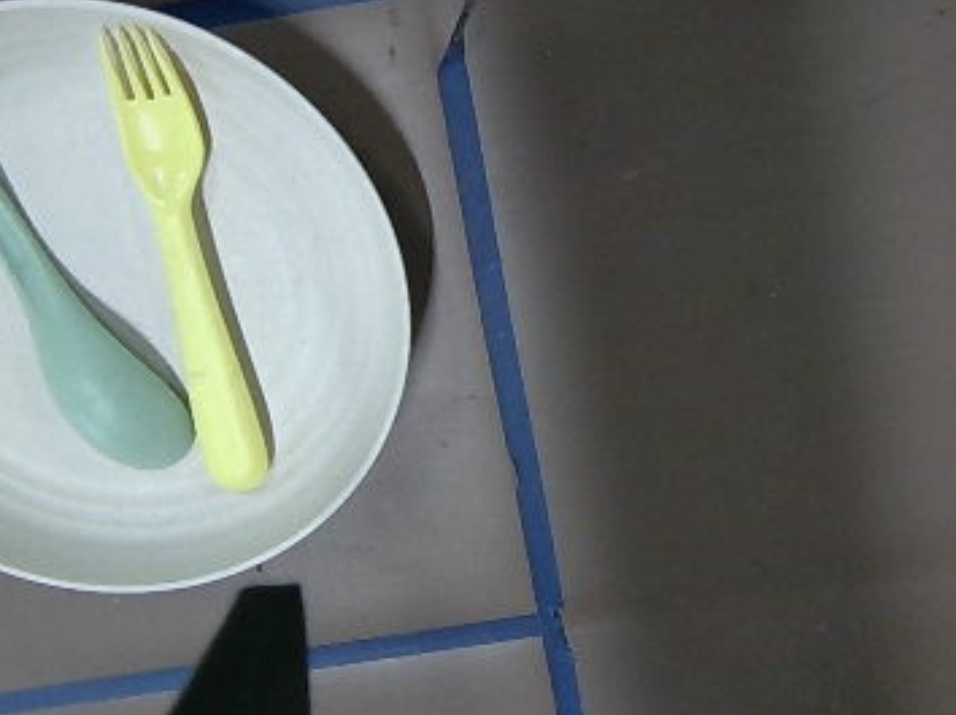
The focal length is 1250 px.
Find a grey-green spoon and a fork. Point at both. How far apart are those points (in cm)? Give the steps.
Grey-green spoon: at (109, 392), depth ≈ 42.1 cm
Fork: at (163, 141), depth ≈ 39.5 cm
Difference in the image plane ≈ 8.7 cm
Depth difference = 42.1 - 39.5 = 2.6 cm
Straight-line distance = sqrt(difference in the image plane^2 + depth difference^2) = sqrt(8.7^2 + 2.6^2) = 9.1 cm
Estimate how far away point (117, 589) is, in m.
0.437
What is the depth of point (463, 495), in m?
0.451
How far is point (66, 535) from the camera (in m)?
0.443
